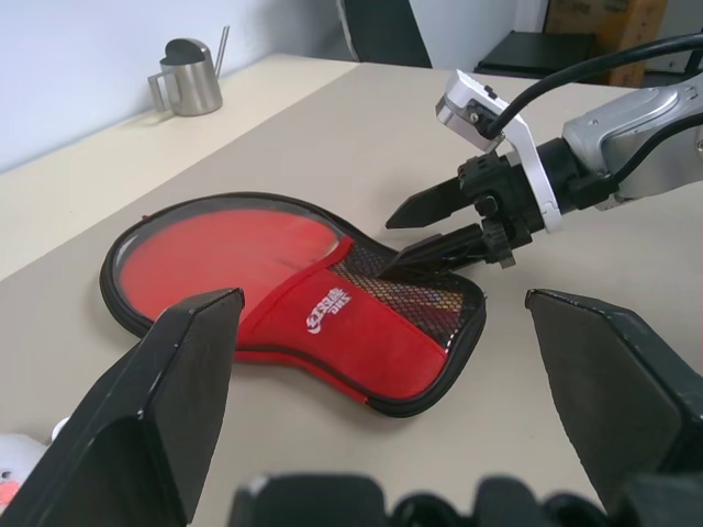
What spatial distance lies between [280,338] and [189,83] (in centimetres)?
56.1

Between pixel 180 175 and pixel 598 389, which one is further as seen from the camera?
pixel 180 175

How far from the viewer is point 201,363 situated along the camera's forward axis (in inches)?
3.01

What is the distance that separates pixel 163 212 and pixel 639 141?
1.193ft

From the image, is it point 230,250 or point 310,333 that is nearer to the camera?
point 310,333

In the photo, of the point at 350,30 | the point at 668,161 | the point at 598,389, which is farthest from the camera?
the point at 350,30

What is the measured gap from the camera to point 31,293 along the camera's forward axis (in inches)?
14.10

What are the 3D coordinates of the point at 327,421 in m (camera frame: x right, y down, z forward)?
(-0.013, 0.090, 0.248)

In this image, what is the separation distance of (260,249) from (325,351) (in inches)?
4.98

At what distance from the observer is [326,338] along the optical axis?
0.264m

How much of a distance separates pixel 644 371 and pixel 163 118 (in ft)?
2.454

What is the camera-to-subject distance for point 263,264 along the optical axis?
337 mm

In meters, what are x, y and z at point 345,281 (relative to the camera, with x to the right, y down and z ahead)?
(-0.004, 0.013, 0.301)

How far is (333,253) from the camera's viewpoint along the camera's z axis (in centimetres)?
33.6

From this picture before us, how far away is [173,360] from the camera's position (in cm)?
6.6

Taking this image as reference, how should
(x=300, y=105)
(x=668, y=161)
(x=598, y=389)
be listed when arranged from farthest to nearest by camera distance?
(x=300, y=105) > (x=668, y=161) > (x=598, y=389)

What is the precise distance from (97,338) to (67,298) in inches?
2.61

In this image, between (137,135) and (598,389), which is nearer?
(598,389)

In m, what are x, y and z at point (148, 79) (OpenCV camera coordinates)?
(-0.307, -0.279, 0.660)

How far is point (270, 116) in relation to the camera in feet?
2.098

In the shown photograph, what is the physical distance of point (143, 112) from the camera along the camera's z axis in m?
0.704

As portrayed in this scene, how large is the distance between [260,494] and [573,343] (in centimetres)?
6.6

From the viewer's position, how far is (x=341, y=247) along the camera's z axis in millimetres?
342
